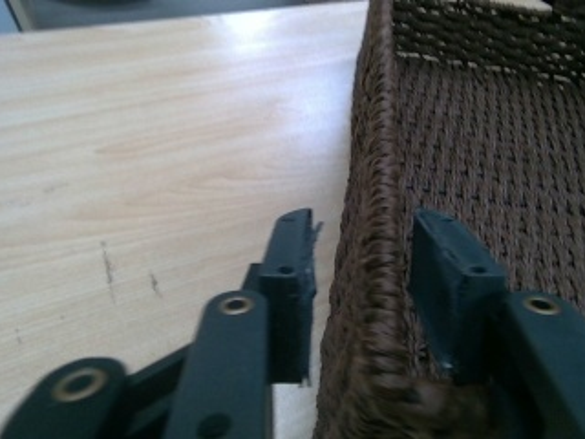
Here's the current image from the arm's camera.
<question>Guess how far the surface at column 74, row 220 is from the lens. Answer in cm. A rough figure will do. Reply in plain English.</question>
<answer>From the lens, the surface at column 74, row 220 is about 24 cm away.</answer>
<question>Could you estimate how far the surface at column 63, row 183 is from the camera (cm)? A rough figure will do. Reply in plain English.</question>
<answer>The estimated depth of the surface at column 63, row 183 from the camera is 26 cm.</answer>
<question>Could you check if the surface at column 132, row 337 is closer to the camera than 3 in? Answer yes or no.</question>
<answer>no</answer>
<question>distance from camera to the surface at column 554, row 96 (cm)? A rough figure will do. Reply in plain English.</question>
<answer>The z-distance from the camera to the surface at column 554, row 96 is 35 cm.</answer>
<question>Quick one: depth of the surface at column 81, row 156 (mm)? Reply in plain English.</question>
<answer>From the lens, the surface at column 81, row 156 is about 278 mm away.</answer>
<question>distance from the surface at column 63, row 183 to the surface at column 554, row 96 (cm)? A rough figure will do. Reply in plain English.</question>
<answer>Measured in 3D, the distance from the surface at column 63, row 183 to the surface at column 554, row 96 is 41 cm.</answer>
